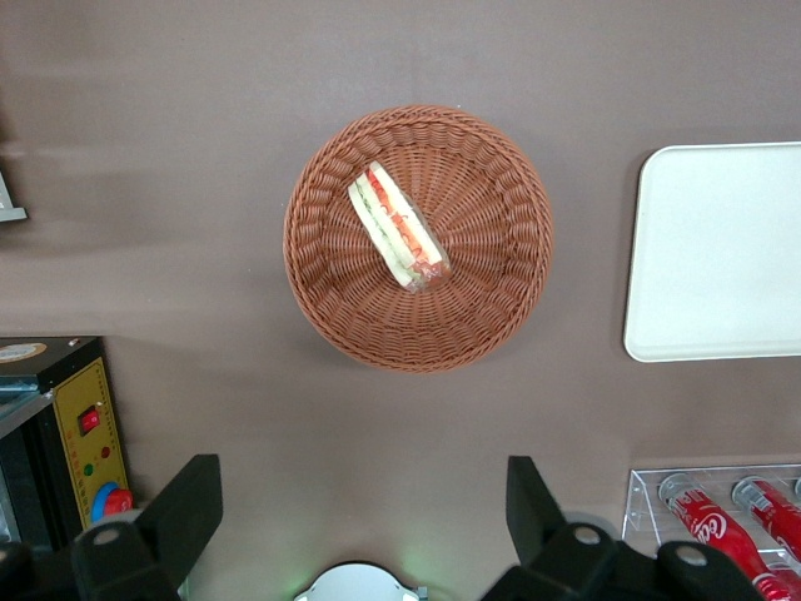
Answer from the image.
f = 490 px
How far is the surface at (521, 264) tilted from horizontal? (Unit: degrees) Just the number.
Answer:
59
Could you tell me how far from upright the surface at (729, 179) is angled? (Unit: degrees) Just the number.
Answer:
90
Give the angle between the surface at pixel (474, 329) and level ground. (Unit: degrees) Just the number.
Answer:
47
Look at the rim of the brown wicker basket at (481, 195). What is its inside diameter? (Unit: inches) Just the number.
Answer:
10.8
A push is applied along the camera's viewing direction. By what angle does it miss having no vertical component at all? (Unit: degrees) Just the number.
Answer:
74
